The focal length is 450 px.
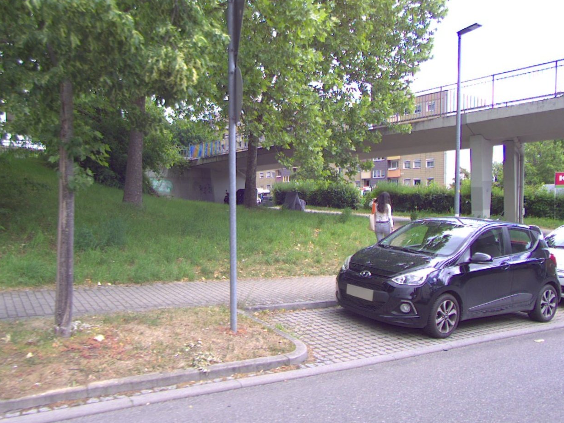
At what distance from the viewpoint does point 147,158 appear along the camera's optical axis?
22.9 metres

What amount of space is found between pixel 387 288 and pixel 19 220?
8.59 metres

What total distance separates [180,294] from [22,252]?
3.19 m

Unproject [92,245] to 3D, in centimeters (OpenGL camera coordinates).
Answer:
(-389, -66, -884)

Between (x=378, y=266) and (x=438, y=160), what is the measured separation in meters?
65.9

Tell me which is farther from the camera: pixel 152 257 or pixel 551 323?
pixel 152 257

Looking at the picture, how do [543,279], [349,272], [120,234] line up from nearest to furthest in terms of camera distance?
[349,272], [543,279], [120,234]

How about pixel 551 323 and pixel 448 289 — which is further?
pixel 551 323

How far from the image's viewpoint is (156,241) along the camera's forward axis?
965 cm

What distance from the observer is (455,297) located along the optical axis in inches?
251

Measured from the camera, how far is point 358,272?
6255 millimetres

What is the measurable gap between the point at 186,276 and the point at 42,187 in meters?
8.49

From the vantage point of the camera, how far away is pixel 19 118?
4.59 metres

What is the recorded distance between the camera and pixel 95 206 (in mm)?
12459

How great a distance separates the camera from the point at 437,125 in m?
19.5

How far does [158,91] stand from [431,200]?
2532 cm

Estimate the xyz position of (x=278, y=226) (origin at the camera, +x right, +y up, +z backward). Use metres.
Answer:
(-0.12, -0.40, -12.10)

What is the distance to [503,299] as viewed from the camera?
22.6ft

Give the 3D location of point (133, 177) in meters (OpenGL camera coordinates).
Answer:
(-4.74, 1.04, -13.97)

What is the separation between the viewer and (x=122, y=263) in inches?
309

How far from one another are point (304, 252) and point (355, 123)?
23.0ft

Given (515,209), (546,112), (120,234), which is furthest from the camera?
(515,209)
